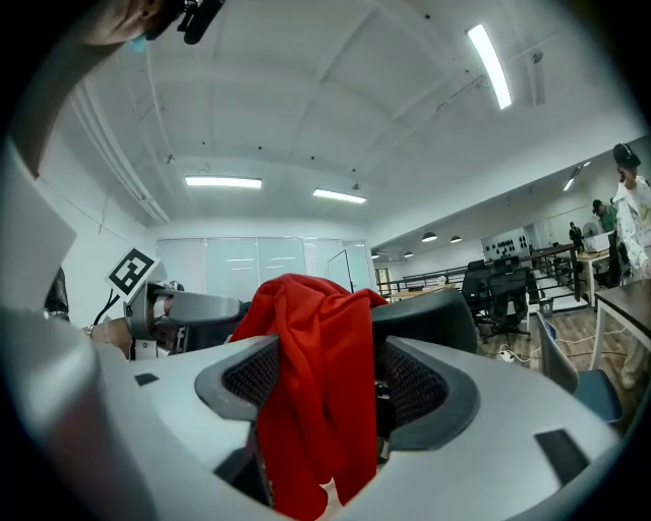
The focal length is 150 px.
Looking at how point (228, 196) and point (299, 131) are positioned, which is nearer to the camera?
point (299, 131)

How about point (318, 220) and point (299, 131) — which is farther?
point (318, 220)

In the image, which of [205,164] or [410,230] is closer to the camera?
[205,164]

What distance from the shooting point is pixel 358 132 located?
2.54 metres

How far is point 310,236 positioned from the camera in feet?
13.84

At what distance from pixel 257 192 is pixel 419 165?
429.3 cm

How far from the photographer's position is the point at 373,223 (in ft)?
16.17

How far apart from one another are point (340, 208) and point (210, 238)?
12.247ft

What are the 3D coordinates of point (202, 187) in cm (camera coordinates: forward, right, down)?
(278.2, -289.6, -168.7)

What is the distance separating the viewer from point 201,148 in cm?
210.4

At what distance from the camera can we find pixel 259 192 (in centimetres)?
355.6

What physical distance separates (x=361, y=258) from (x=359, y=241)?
591 mm

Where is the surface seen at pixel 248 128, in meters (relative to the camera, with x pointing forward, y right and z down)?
(2.086, -1.433, -2.386)

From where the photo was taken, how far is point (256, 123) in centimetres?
203.6

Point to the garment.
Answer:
[311, 398]

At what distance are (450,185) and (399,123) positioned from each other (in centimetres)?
175.0

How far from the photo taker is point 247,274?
3.25 metres

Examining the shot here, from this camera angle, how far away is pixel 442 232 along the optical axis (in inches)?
222.38
